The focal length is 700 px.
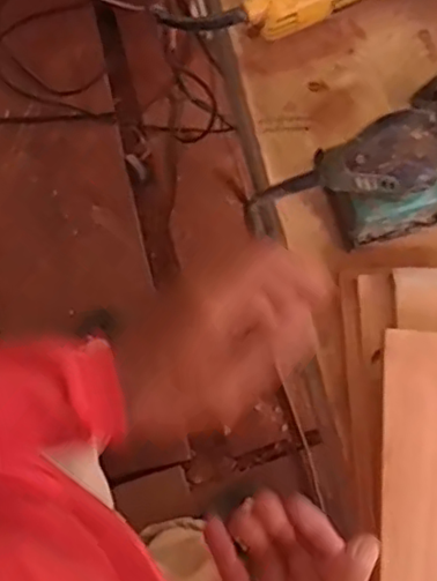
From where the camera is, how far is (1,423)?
1.258ft

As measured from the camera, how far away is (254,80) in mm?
754

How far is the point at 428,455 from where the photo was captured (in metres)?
0.591

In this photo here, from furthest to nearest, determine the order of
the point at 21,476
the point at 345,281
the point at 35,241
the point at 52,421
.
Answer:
the point at 35,241 → the point at 345,281 → the point at 21,476 → the point at 52,421

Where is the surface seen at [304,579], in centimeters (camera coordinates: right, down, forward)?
(6.0, 20.0, 51.0)

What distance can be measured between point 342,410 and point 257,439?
30.16 inches

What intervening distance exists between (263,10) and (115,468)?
0.910m

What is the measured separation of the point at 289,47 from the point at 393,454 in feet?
1.429

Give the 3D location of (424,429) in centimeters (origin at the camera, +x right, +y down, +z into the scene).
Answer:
(16.9, 11.3, 59.2)

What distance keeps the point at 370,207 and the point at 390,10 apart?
253mm

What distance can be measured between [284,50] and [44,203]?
92.5 cm

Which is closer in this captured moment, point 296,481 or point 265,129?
point 265,129

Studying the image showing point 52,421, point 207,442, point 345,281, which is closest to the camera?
point 52,421

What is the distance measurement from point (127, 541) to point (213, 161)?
1.016 metres

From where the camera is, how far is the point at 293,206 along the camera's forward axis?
2.314 ft

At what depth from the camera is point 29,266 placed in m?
1.558

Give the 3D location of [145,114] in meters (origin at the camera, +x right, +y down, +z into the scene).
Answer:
(-0.168, -0.402, 1.581)

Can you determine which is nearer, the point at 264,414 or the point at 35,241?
the point at 264,414

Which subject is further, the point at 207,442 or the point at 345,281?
the point at 207,442

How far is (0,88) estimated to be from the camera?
5.267 feet

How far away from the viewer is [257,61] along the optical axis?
755 millimetres

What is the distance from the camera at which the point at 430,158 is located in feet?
1.941

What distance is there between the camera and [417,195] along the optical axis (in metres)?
0.642
